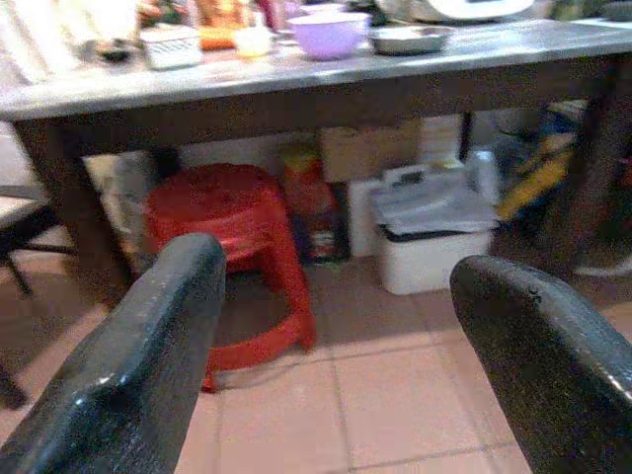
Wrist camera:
point <274, 360> camera distance: 104.7 centimetres
nearer item, point <485, 151> vs point <522, 333>: Point <522, 333>
estimated 3D distance, point <265, 390> to point <261, 428>: 9.5 centimetres
3D dist point <88, 58> to point <485, 151>: 121.5 centimetres
point <440, 127>/point <261, 428> closer to camera: Point <261, 428>
point <265, 390> depth (from camera): 97.5 centimetres
point <88, 58> z-depth: 112.1 centimetres
measured distance point <440, 127> to point <522, 333>: 124.0 centimetres
